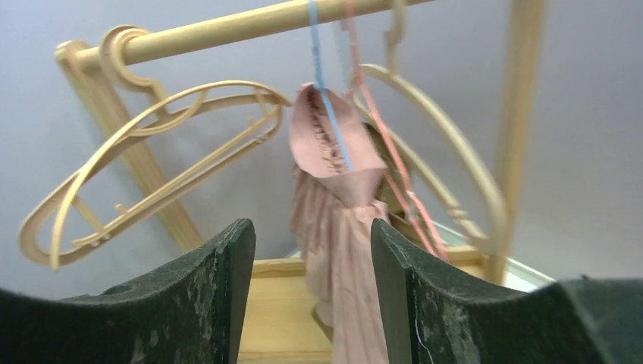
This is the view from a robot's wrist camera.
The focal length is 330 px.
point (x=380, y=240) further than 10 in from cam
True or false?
False

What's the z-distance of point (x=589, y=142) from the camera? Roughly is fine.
Roughly 18 in

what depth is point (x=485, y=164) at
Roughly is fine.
Roughly 25 in

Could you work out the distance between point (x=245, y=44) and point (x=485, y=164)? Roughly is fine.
Roughly 20 in

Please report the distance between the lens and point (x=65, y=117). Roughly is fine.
Roughly 19 in

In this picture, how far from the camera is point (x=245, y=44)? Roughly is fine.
Roughly 25 in

